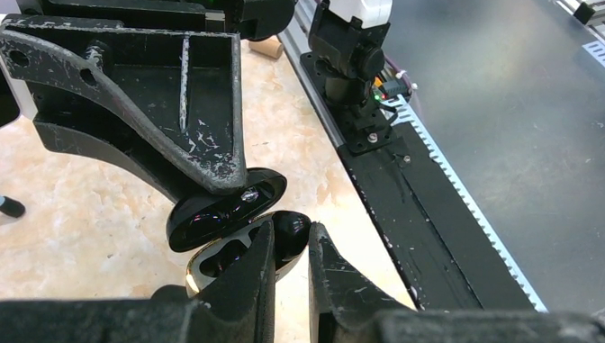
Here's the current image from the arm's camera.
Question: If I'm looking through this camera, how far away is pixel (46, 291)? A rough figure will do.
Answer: About 0.41 m

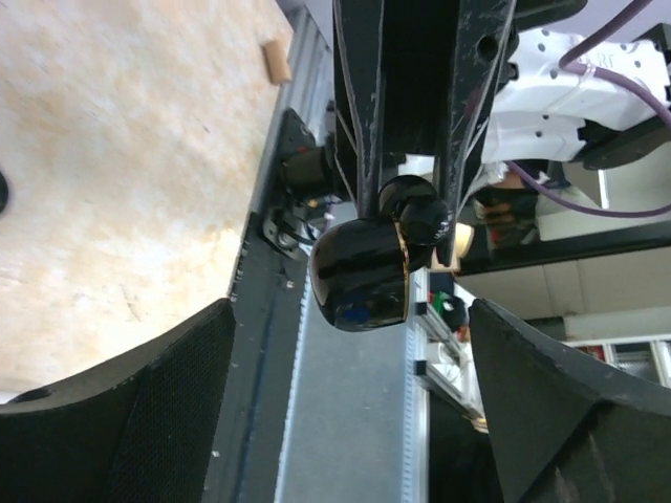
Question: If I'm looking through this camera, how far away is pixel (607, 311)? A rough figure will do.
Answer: About 4.04 m

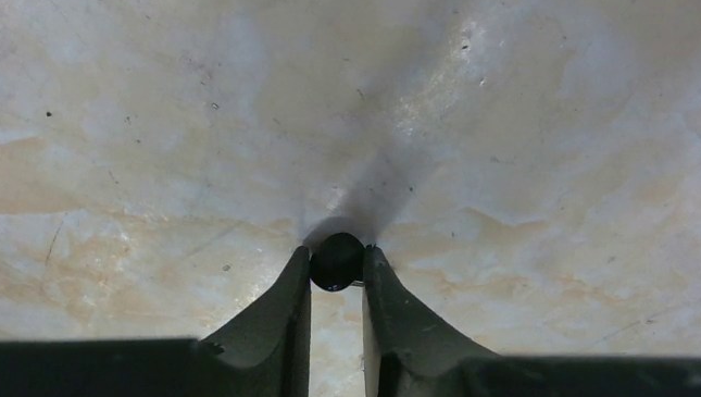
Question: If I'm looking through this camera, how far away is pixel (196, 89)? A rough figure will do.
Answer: About 0.12 m

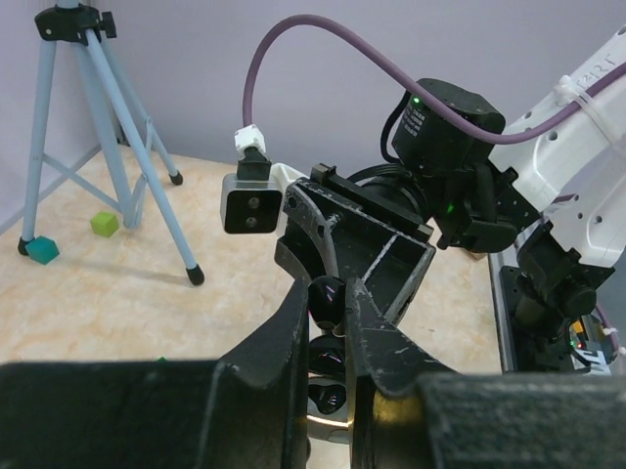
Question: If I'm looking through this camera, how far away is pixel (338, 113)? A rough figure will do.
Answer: About 0.73 m

